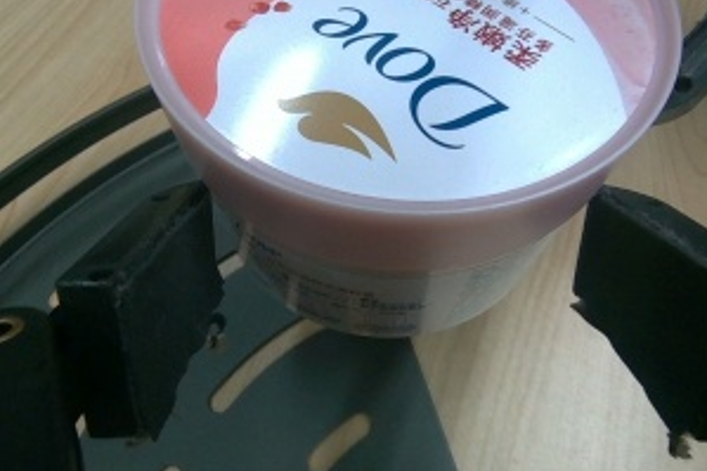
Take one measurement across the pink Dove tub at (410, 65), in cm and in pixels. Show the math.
Actual size ≈ 6.8 cm
Opposite edges: (173, 124), (649, 124)
Size in the image = 649 − 173 = 476 px
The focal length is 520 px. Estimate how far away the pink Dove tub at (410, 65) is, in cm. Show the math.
Distance from the camera = focal length × actual size / size in the image = 520 × 6.8 / 476 = 7.4 cm
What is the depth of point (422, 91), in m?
0.074
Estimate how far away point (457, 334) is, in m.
0.194
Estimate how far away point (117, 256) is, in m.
0.070
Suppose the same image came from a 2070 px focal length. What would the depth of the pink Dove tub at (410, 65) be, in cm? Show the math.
Distance from the camera = focal length × actual size / size in the image = 2070 × 6.8 / 476 = 29.6 cm
